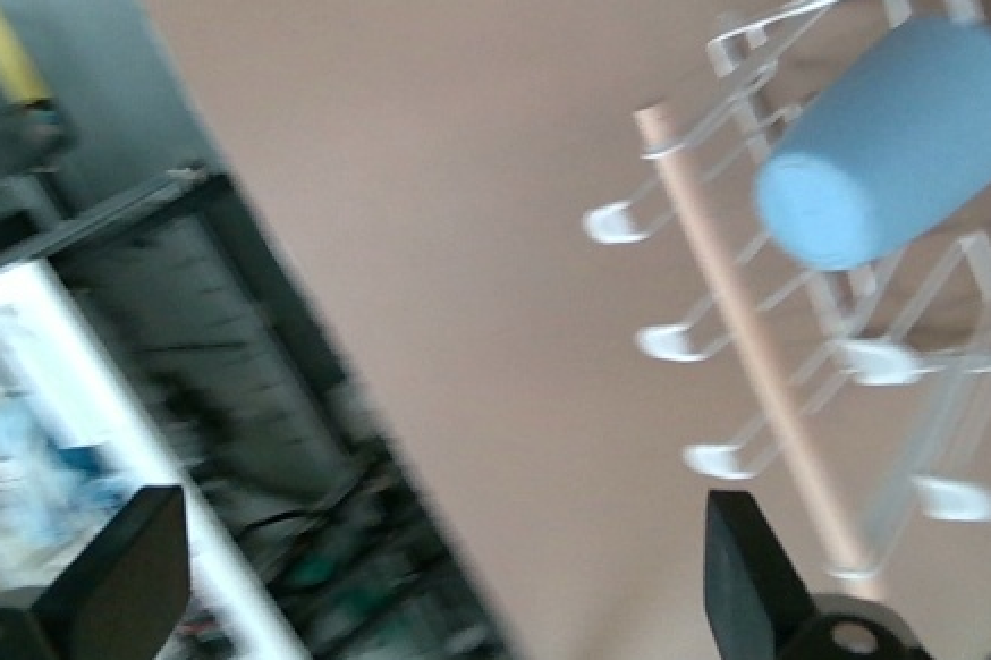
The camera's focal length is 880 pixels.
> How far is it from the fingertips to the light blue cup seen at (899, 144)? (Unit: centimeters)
24.1 cm
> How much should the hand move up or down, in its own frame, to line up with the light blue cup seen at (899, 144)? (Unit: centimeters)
up 7.2 cm
